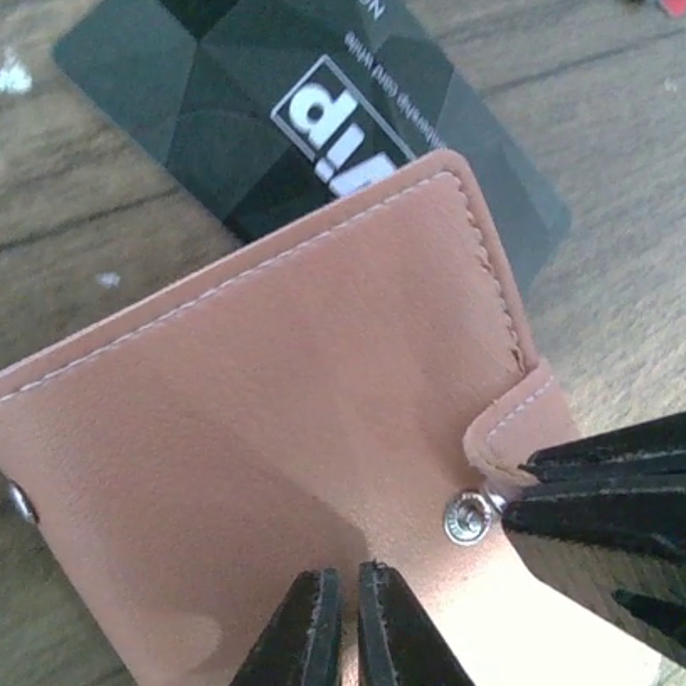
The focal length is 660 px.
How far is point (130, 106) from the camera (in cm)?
9.8
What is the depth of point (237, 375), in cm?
8.3
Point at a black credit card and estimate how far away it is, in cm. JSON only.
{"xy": [279, 84], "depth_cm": 10.7}
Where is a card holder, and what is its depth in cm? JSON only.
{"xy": [283, 416], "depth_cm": 8.5}
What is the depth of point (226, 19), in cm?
10.3
